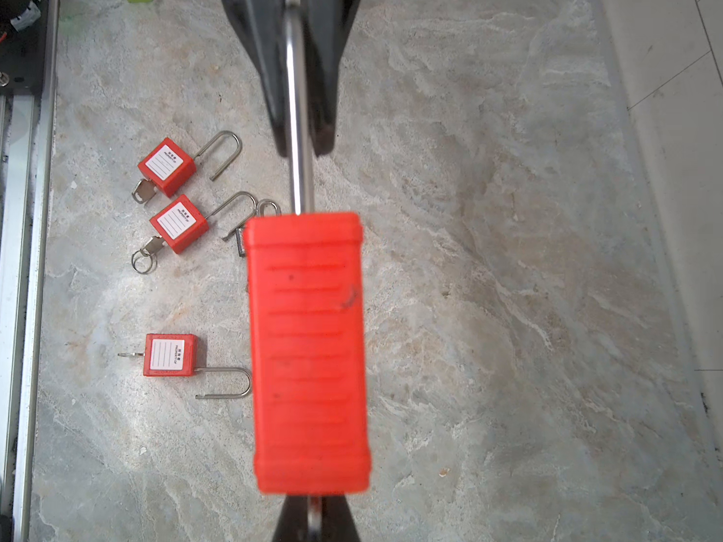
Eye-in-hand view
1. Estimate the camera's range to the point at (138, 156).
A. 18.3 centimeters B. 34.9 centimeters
B
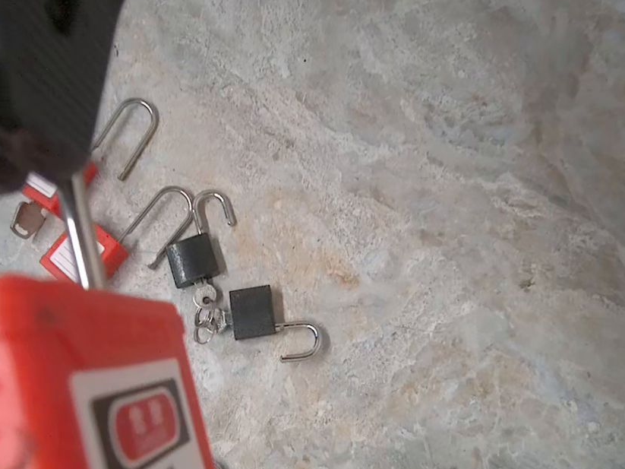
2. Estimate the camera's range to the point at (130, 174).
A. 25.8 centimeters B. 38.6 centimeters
B
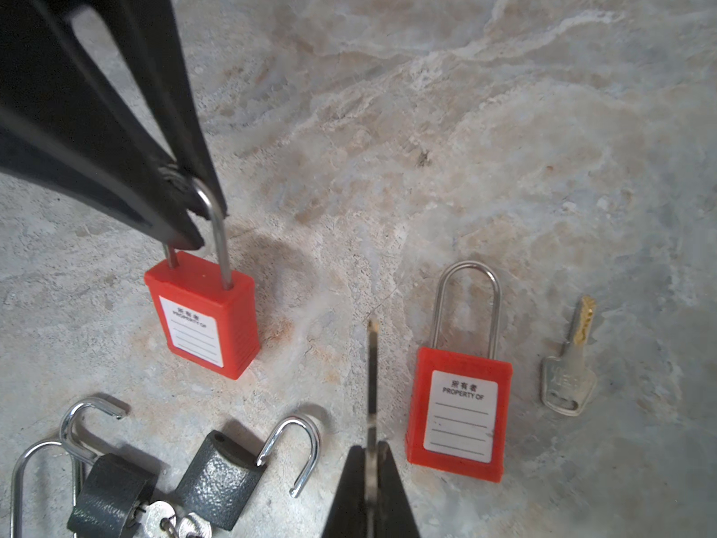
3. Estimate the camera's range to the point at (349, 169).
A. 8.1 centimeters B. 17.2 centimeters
B
